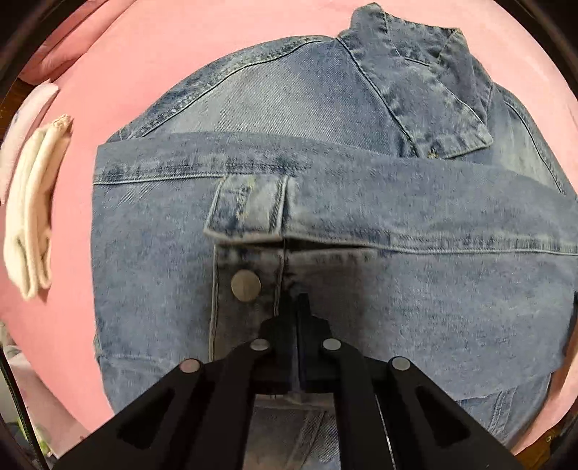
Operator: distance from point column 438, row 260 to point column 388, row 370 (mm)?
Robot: 69 mm
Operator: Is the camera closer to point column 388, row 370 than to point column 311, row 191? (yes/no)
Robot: yes
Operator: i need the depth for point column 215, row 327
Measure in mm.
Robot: 101 mm
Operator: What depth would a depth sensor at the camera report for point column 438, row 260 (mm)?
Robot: 99 mm
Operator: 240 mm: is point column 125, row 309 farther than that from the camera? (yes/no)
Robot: no
